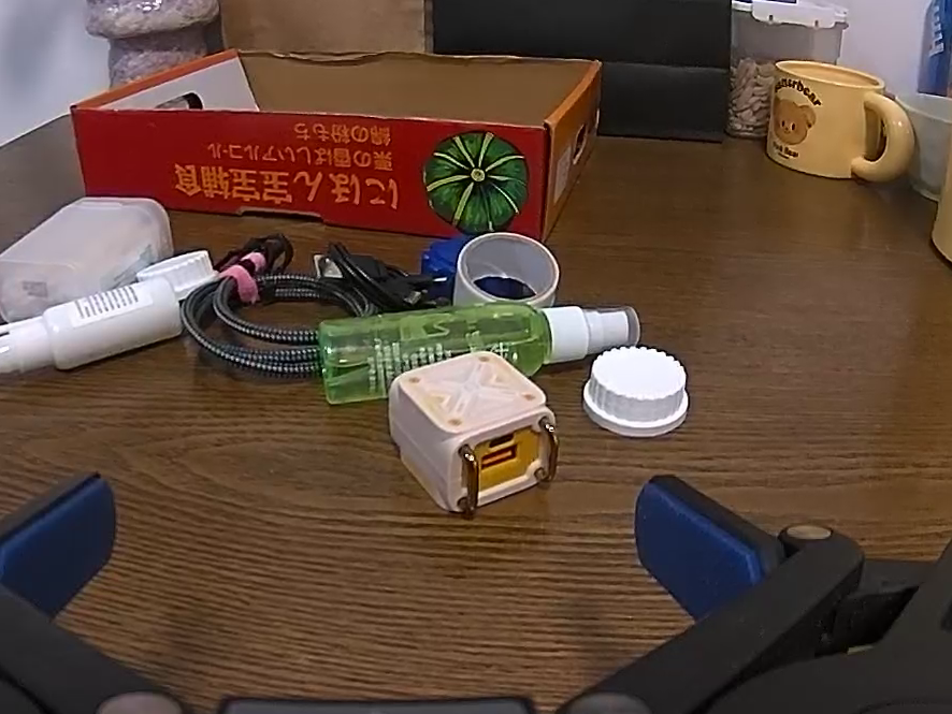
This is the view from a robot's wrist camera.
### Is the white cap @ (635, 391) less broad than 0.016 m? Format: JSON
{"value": false}

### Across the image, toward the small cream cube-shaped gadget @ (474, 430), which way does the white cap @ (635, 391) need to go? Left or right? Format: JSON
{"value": "left"}

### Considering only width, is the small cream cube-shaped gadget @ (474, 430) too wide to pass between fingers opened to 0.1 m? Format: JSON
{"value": false}

